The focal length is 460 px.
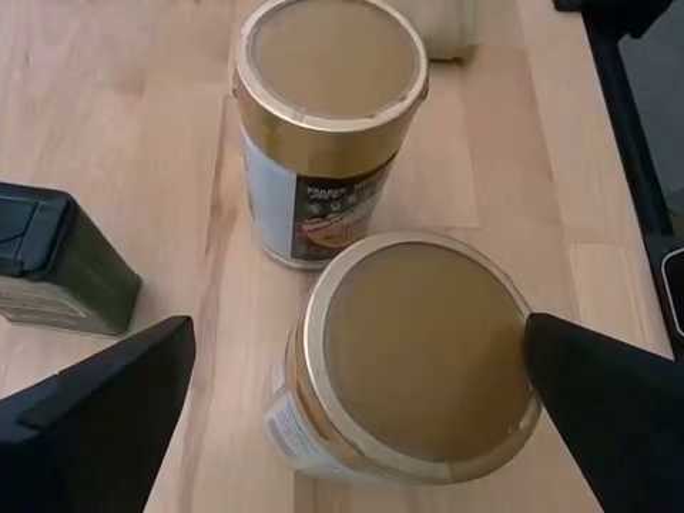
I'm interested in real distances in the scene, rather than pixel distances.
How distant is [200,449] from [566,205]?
0.737 ft

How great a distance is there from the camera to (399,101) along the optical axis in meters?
0.13

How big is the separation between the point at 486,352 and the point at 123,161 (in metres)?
0.21

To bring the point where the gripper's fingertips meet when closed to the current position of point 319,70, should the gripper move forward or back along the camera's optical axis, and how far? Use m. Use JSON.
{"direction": "forward", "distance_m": 0.026}

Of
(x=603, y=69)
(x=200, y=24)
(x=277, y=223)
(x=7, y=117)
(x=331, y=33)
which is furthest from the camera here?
(x=603, y=69)

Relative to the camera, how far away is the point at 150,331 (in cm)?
9.3

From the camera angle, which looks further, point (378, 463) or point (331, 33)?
point (331, 33)

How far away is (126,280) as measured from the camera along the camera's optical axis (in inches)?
7.70

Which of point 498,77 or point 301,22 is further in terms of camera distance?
point 498,77

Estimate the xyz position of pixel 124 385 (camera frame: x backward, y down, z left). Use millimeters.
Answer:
(-73, 21, 36)

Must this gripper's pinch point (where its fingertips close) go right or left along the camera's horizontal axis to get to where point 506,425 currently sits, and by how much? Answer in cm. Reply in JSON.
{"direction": "right", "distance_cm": 3.3}

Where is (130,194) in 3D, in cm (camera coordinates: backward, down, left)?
(-23.2, -3.2, 11.0)

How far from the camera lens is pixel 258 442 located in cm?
19.7

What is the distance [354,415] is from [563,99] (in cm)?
26.7

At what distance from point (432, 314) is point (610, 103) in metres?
0.26

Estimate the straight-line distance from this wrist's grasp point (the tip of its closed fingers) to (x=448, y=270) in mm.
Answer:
29

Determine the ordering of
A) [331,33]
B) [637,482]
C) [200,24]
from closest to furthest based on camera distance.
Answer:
[637,482]
[331,33]
[200,24]

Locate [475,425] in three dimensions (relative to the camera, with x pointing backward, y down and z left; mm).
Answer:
(-101, 36, -28)

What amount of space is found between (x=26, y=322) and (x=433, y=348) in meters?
0.19

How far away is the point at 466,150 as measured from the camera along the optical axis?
0.875 feet

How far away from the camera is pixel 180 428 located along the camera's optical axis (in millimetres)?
195

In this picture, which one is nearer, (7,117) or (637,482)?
(637,482)

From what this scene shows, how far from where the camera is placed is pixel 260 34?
138 mm

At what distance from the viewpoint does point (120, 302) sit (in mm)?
194

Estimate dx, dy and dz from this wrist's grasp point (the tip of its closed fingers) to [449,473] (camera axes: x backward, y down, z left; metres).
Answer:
(0.014, 0.025, -0.019)

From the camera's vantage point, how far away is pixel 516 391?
0.11m
